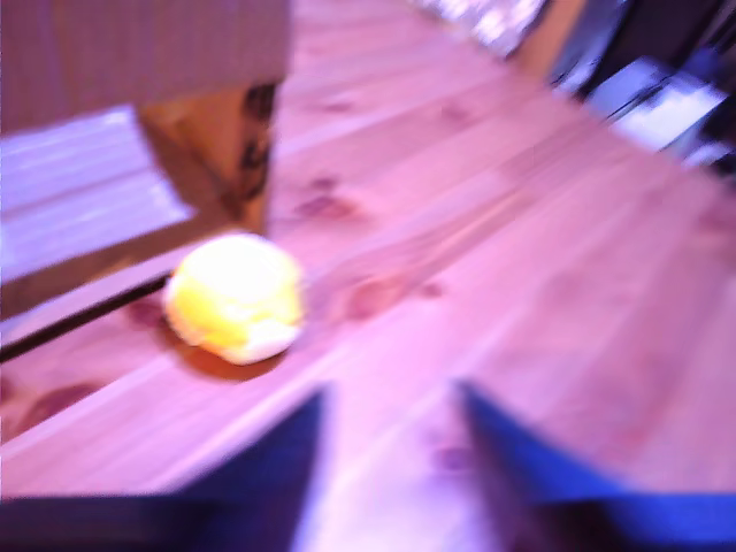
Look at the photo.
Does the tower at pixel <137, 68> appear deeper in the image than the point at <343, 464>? no
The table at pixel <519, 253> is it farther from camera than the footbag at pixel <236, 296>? yes
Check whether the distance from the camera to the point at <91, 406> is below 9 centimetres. no
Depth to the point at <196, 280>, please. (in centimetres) ~21.4 centimetres
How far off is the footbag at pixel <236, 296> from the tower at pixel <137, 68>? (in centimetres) ~9.0 centimetres
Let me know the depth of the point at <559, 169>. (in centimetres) ~42.9 centimetres
